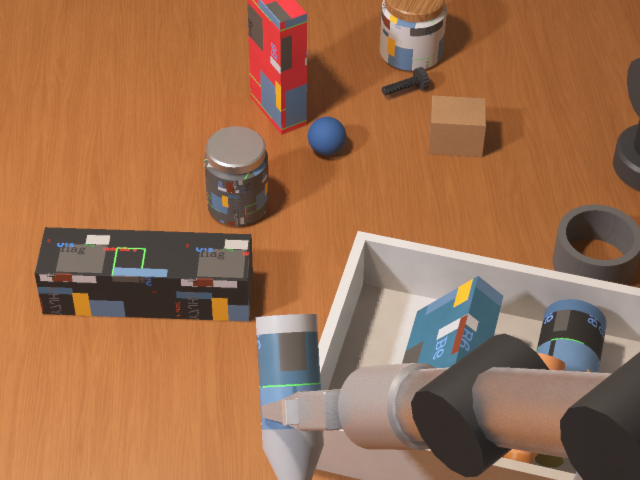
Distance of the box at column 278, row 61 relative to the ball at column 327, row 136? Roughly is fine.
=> 0.1 meters
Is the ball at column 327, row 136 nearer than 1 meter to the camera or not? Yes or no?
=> no
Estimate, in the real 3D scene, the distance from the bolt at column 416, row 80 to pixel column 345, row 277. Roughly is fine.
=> 0.4 meters
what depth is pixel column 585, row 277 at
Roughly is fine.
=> 1.5 meters
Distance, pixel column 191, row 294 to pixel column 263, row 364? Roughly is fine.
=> 0.3 meters
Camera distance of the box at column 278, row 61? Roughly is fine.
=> 1.7 meters
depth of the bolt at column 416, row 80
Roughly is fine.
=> 1.8 meters
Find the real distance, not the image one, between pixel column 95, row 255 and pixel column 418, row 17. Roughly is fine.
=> 0.5 meters
